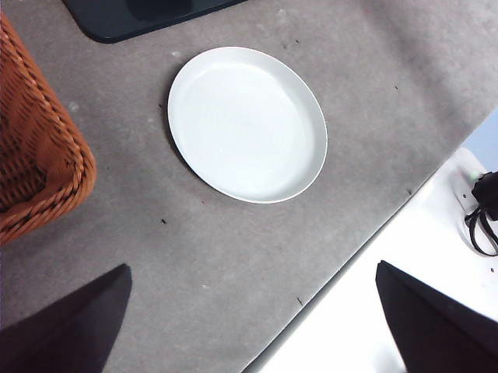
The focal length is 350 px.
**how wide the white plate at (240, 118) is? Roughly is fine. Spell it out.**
nineteen centimetres

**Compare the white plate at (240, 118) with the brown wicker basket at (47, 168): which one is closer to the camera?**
the brown wicker basket

